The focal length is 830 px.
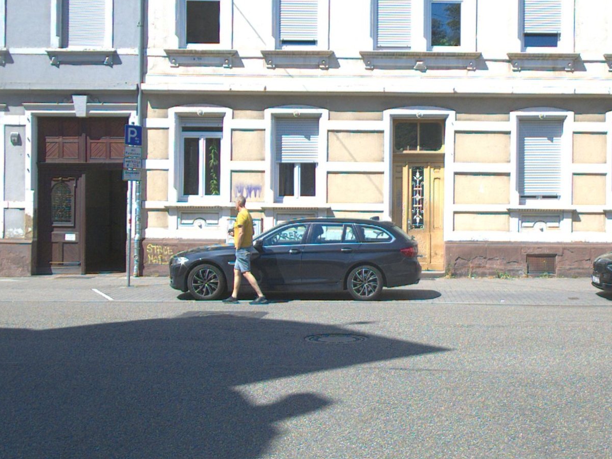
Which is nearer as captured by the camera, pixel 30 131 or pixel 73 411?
pixel 73 411

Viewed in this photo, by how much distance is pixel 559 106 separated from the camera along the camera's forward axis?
19735mm

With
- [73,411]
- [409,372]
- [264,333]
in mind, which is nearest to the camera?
[73,411]

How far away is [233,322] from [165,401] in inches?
188

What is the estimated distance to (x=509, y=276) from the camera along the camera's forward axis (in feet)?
64.2

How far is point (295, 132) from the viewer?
808 inches

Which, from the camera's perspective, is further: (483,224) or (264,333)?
(483,224)

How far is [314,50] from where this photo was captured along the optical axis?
20.4 m

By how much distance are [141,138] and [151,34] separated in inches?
141

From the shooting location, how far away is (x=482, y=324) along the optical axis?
36.5 feet

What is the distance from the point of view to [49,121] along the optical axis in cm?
2101

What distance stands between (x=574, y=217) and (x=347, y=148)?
19.1ft

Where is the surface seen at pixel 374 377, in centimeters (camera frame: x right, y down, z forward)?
(63, 131, 765)

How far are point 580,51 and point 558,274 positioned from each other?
17.1 ft

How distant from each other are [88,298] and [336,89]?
25.1ft

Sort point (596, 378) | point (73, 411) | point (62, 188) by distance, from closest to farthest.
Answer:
1. point (73, 411)
2. point (596, 378)
3. point (62, 188)

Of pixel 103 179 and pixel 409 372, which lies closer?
pixel 409 372

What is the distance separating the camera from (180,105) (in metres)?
20.6

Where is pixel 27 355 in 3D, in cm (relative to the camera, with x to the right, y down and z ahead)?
(-303, 131, 937)

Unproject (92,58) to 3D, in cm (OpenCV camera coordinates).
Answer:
(-520, -399, 2072)

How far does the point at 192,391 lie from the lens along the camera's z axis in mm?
7283

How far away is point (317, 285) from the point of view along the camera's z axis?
15.4 m

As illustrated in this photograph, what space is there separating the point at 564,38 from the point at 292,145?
7.16 meters
